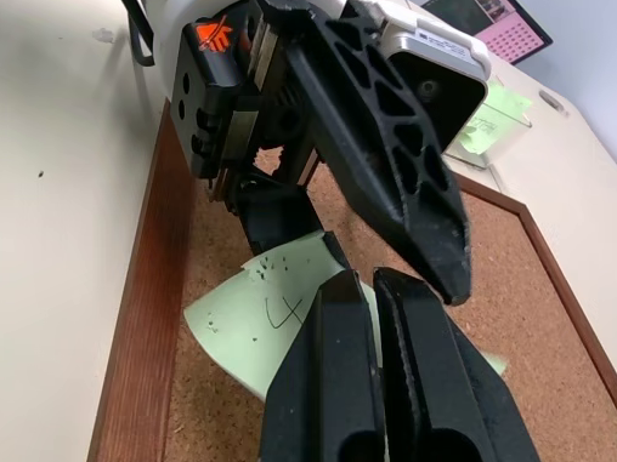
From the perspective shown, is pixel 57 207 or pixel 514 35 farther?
pixel 514 35

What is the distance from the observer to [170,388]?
0.463 ft

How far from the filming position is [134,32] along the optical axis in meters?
0.259

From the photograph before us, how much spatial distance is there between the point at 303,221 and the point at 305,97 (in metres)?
0.057

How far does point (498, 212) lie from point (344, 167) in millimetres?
277

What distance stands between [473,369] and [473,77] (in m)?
0.129

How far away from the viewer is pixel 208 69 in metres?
0.131

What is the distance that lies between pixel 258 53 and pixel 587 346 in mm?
273

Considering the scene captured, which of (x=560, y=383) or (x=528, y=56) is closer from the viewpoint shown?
(x=560, y=383)

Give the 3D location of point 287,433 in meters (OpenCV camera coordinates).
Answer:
(-0.003, 0.026, 0.061)

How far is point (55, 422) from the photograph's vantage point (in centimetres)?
13.0

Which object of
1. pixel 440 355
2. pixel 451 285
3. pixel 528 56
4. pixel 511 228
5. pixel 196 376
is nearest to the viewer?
pixel 440 355

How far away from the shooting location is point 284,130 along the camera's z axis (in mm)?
152

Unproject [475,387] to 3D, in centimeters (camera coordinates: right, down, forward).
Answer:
(2.3, 2.2, 6.6)

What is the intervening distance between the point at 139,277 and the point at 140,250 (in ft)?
0.040

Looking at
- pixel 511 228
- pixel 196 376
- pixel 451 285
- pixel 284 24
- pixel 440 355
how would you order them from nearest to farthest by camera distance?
1. pixel 440 355
2. pixel 451 285
3. pixel 284 24
4. pixel 196 376
5. pixel 511 228

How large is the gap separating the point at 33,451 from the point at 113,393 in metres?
0.023

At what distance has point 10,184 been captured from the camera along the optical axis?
6.85 inches

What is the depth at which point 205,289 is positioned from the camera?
173 millimetres

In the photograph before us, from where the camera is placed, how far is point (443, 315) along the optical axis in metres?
0.076

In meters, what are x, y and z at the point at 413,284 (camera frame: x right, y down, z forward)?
(0.019, 0.010, 0.084)

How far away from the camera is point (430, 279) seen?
0.336 ft
